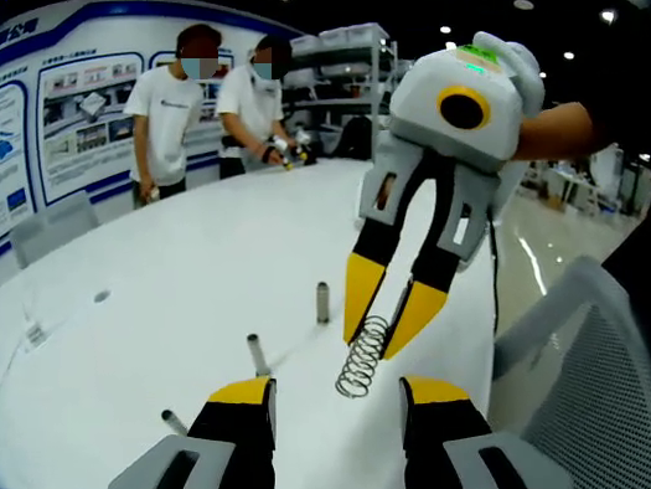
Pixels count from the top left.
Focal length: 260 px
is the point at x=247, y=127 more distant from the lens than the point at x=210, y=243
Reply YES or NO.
YES
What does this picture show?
It shows a close view of grippers working with small metal parts at a white table, with two people in the background.
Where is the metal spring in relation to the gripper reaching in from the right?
The spring is between the yellow tips of that gripper's fingers.
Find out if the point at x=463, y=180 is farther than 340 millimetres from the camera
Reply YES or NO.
NO
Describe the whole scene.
A white table stands in a room with posters on the wall and shelves at the back, and two people in white T-shirts are standing on its far side. A hand-held gripper with yellow-tipped fingers reaches in from the right and holds a metal coil, while a few small metal cylinders sit on the table. The black and yellow fingers of another gripper show at the bottom edge.
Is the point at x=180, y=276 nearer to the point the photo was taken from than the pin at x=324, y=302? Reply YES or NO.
NO
